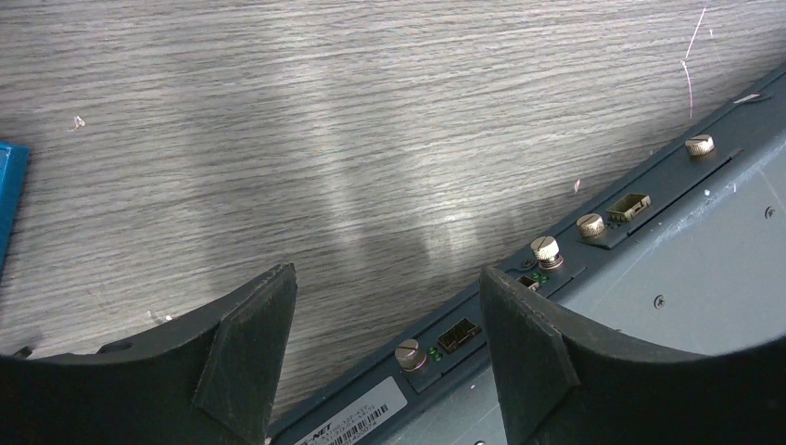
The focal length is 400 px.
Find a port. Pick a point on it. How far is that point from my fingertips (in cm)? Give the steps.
Where the fingertips would meet: at (386, 273), depth ~ 14.9 cm
Port: at (465, 331), depth ~ 15.2 cm
Ahead = object depth - fingertip depth = 15.2 - 14.9 = 0.3 cm
Right of the fingertips ~ 3.0 cm
Down from the fingertips ~ 2.3 cm
Distance = sqrt(ahead**2 + right**2 + down**2) = sqrt(0.3**2 + 3.0**2 + 2.3**2) = 3.8 cm
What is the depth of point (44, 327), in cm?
13.2
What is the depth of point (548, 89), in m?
0.18
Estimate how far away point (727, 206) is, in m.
0.16
